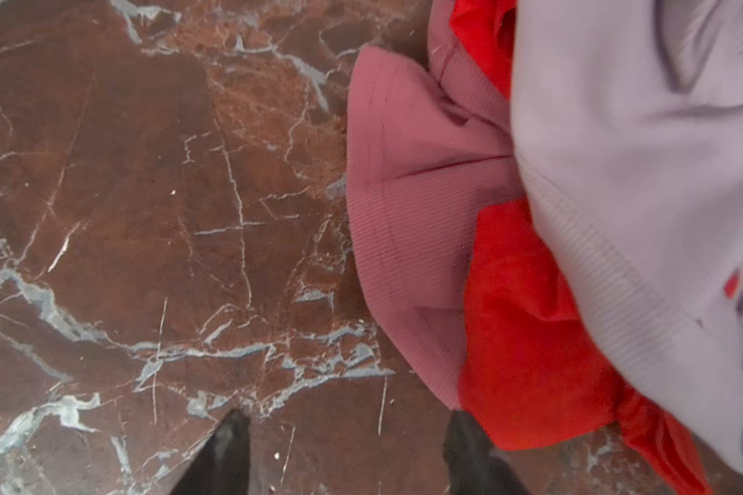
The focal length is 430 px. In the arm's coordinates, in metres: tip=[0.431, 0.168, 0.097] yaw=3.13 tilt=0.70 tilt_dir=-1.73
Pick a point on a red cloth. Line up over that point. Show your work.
Red cloth: pixel (541, 386)
Going straight down, the gripper lands at: (312, 365)
Error right in the picture ≈ 0.075 m
Error up in the picture ≈ -0.002 m
Picture right, in the arm's axes = (cos(yaw), sin(yaw)) = (cos(3.13), sin(3.13)) = (-1.000, 0.012)
Picture up, in the arm's axes = (-sin(yaw), cos(yaw)) = (-0.012, -1.000)
Move = error right · picture right + error up · picture up = 0.075 · (-1.000, 0.012) + (-0.002) · (-0.012, -1.000) = (-0.075, 0.003) m
Target = tip + move = (0.431, 0.168) + (-0.075, 0.003) = (0.356, 0.171) m
Distance to move = √((-0.075)² + 0.003²) = 0.075 m
Lined up before the move (within 0.02 m)? 0.075 ≥ 0.02, so no
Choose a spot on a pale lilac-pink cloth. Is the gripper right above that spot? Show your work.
Pale lilac-pink cloth: pixel (428, 124)
Going straight down, the gripper lands at: (312, 365)
Error right in the picture ≈ 0.041 m
Error up in the picture ≈ 0.087 m
Picture right, in the arm's axes = (cos(yaw), sin(yaw)) = (cos(3.13), sin(3.13)) = (-1.000, 0.012)
Picture up, in the arm's axes = (-sin(yaw), cos(yaw)) = (-0.012, -1.000)
Move = error right · picture right + error up · picture up = 0.041 · (-1.000, 0.012) + 0.087 · (-0.012, -1.000) = (-0.042, -0.087) m
Target = tip + move = (0.431, 0.168) + (-0.042, -0.087) = (0.389, 0.081) m
Distance to move = √((-0.042)² + (-0.087)²) = 0.097 m
Lined up (within 0.02 m)? 0.097 ≥ 0.02, so no
